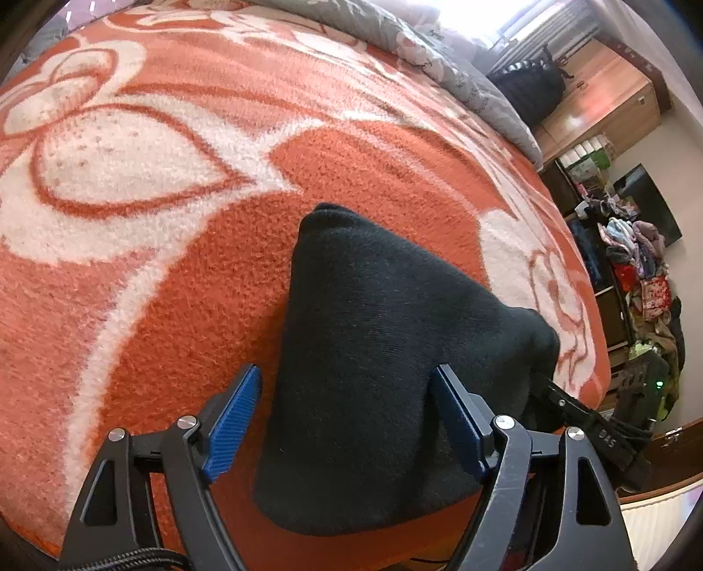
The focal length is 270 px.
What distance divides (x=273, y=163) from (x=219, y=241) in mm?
98

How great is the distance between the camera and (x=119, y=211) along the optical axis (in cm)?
13.7

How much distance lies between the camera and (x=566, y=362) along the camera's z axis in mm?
344

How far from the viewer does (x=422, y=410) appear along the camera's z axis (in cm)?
10.8

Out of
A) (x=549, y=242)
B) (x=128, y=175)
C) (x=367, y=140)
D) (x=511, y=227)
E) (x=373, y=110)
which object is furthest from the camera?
(x=549, y=242)

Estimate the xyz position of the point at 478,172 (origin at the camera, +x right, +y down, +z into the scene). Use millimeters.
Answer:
(262, -241, 447)

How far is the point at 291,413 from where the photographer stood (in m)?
0.11

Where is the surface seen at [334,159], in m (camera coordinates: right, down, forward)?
(-0.011, -0.141, 0.256)

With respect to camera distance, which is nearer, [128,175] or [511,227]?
[128,175]

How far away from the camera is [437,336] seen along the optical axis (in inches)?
4.97

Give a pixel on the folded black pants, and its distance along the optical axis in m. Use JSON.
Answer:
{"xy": [374, 351], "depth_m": 0.111}

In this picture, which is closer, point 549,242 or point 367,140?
point 367,140

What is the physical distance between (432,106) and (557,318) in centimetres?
54.7

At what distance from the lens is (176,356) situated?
0.13m

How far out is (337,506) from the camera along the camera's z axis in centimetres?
8.8

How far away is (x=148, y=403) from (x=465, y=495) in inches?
6.77

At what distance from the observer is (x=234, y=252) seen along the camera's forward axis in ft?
0.56

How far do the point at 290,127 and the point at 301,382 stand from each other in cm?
26.1

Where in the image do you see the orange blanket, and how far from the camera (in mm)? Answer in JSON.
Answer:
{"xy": [175, 307], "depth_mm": 136}
